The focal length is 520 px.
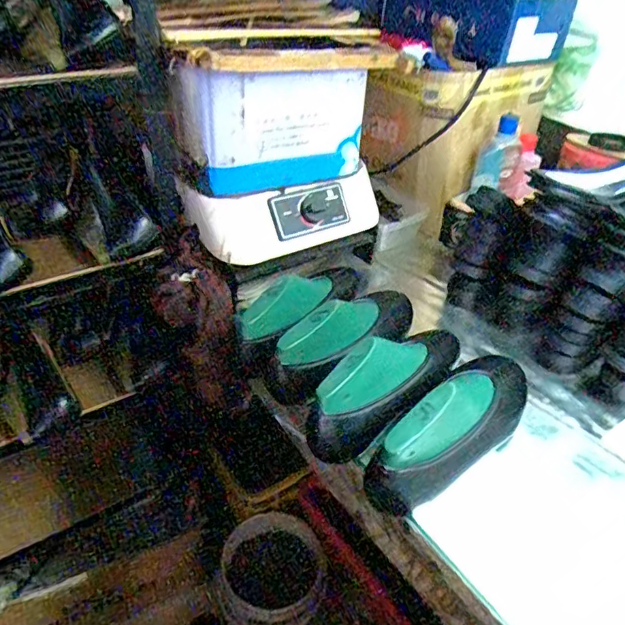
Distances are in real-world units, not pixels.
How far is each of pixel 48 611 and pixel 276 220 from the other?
0.755 metres

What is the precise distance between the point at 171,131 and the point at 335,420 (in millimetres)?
405

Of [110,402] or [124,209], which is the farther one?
[110,402]

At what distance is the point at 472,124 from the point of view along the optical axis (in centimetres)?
80.4

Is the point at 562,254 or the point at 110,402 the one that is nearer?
the point at 562,254

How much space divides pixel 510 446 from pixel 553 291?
215 millimetres

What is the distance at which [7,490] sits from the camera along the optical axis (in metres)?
0.777

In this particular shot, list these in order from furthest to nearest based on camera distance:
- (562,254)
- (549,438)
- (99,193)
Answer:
(99,193) > (562,254) > (549,438)

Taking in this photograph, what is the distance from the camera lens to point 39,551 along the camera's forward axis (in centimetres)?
83.4

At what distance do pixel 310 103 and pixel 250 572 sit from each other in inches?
32.11

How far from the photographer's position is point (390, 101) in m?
0.867

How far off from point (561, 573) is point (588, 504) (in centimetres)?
7.4

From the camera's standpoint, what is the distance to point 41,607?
33.62 inches

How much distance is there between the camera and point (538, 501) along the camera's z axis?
53.7cm

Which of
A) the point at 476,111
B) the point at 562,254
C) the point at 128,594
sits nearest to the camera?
the point at 562,254

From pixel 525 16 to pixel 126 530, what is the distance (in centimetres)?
102.8

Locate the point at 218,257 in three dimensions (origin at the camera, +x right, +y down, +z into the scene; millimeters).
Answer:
(-123, -72, 676)

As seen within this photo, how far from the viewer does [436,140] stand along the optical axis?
0.816 meters

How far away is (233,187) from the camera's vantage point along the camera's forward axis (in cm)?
67.0

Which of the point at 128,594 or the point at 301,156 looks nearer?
the point at 301,156

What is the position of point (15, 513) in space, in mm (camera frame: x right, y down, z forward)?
(-458, 311, 799)

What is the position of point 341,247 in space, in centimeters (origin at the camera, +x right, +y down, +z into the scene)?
(4.3, -9.7, 76.9)

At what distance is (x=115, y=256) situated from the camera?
0.705 metres
